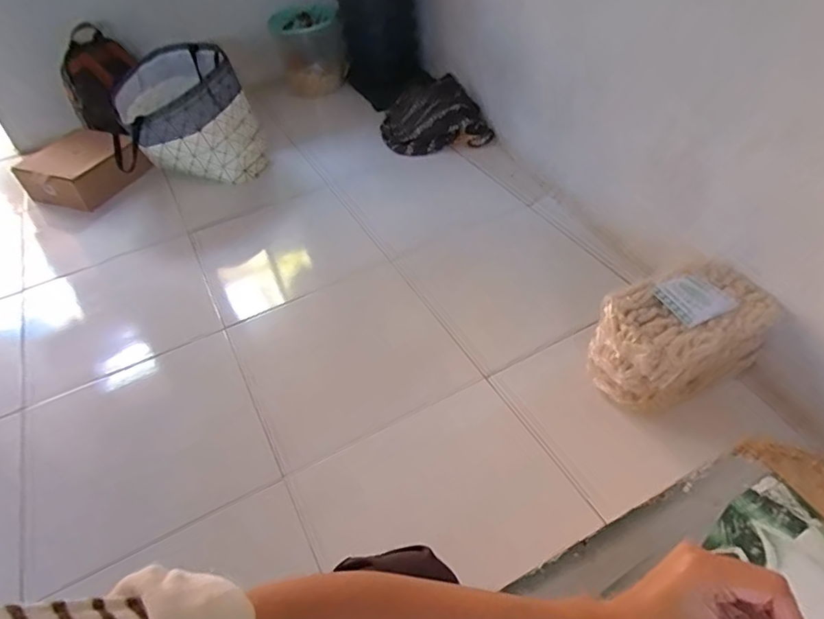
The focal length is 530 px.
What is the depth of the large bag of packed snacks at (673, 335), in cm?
89.1
